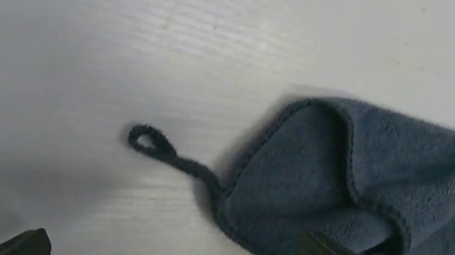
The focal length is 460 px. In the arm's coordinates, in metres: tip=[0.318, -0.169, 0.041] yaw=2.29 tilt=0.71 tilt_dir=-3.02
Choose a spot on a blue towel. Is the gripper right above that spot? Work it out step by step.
Blue towel: pixel (447, 209)
Spot straight below the gripper: (141, 210)
Offset right in the image ≈ 0.164 m
Offset up in the image ≈ -0.024 m
Image right, in the arm's axes = (cos(yaw), sin(yaw)) = (cos(2.29), sin(2.29)) = (-0.659, 0.752)
Image up, in the arm's axes = (-sin(yaw), cos(yaw)) = (-0.752, -0.659)
Move = offset right × image right + offset up × image up = 0.164 × (-0.659, 0.752) + (-0.024) × (-0.752, -0.659) = (-0.090, 0.139) m
Target = tip + move = (0.318, -0.169) + (-0.090, 0.139) = (0.228, -0.030) m
Length of the move = √((-0.090)² + 0.139²) = 0.166 m
Lined up (within 0.02 m)? 0.166 ≥ 0.02, so no
